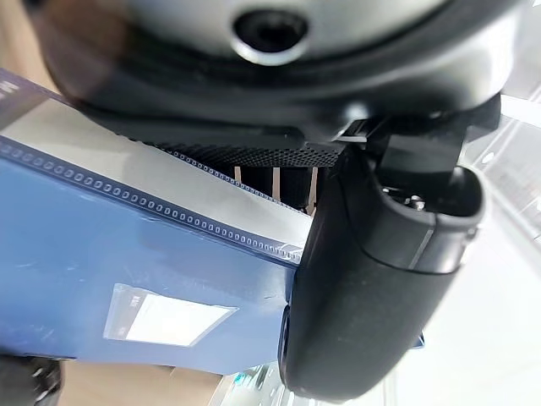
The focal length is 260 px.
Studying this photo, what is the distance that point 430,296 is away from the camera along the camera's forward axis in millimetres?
63

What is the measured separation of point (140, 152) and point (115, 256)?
44 mm

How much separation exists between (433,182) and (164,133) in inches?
2.66

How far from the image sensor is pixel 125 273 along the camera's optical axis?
4.14 inches

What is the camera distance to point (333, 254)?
0.066 metres

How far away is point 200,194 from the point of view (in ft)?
0.275

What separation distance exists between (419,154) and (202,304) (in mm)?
111

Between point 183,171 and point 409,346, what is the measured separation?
0.290ft

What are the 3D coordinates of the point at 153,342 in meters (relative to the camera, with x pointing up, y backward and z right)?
(-0.085, -0.168, -0.085)

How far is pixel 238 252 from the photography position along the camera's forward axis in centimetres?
8.5

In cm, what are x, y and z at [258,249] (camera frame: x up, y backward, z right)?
(-1.3, -8.7, -0.8)

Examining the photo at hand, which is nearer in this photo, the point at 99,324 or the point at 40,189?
the point at 40,189

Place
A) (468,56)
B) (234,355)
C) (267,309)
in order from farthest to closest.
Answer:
(234,355) > (267,309) > (468,56)

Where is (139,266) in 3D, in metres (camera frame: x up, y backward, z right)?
(-0.019, -0.094, -0.052)

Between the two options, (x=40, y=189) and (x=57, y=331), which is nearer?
(x=40, y=189)

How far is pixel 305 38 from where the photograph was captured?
0.141 ft

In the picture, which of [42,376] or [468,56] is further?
[42,376]

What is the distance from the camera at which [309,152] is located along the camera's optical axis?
9.3cm

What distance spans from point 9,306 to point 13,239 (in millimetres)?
68

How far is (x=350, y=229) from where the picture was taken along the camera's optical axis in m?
0.061

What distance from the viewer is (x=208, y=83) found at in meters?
0.051

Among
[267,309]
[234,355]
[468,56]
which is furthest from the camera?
[234,355]

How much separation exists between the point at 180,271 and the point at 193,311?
0.046 meters
